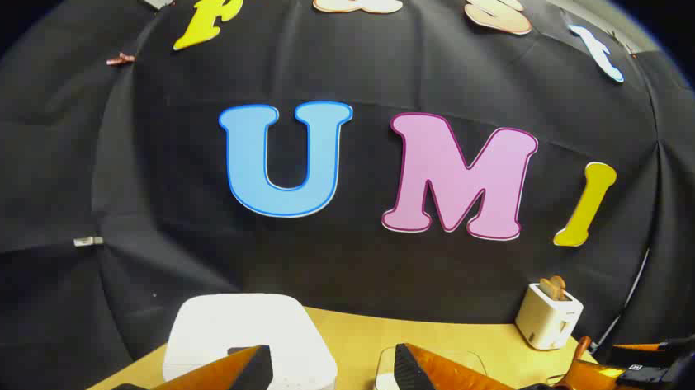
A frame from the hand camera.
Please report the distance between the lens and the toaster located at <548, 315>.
48.3 centimeters.
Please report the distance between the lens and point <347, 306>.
71.0 centimeters.
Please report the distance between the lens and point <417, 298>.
66.8 centimeters.
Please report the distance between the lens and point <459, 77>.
50.9 centimeters.
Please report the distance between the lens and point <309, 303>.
72.2 centimeters.
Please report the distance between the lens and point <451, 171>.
56.0 centimeters.
